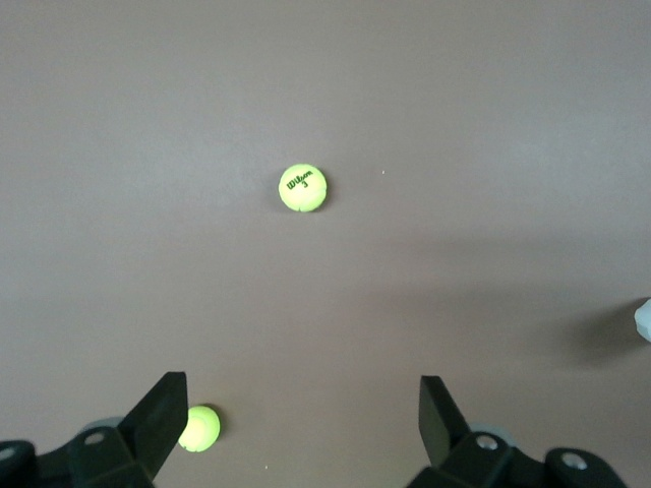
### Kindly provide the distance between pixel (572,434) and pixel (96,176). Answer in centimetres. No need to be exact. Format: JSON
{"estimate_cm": 87}

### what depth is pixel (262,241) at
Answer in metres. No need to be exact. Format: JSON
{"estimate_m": 0.62}

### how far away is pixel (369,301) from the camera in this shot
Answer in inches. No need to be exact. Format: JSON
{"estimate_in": 25}

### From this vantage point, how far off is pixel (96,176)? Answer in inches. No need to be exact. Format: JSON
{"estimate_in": 24}

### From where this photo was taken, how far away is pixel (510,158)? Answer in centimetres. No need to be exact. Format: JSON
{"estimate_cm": 59}

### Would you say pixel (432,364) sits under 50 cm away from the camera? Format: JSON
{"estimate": false}

